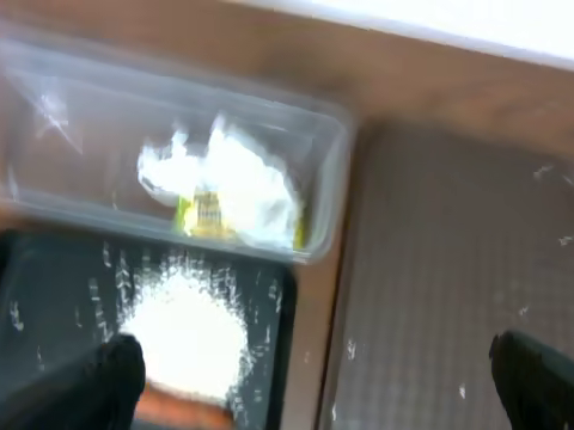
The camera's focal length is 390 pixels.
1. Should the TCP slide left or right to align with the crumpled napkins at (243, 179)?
left
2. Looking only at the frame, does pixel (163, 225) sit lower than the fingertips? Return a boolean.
false
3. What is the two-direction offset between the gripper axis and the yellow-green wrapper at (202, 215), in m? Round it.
0.10 meters left and 0.09 meters down
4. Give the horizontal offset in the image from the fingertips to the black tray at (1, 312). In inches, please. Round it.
11 inches left
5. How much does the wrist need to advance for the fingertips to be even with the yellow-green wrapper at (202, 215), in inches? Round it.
10 inches
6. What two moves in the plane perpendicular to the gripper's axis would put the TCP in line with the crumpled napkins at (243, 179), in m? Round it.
0.07 meters left and 0.06 meters down
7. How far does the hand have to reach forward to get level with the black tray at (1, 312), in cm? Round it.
20 centimeters
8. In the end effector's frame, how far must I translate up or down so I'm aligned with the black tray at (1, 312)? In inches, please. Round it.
6 inches down
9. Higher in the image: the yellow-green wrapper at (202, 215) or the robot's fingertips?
the yellow-green wrapper at (202, 215)
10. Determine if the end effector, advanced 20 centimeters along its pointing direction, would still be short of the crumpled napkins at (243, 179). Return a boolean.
true
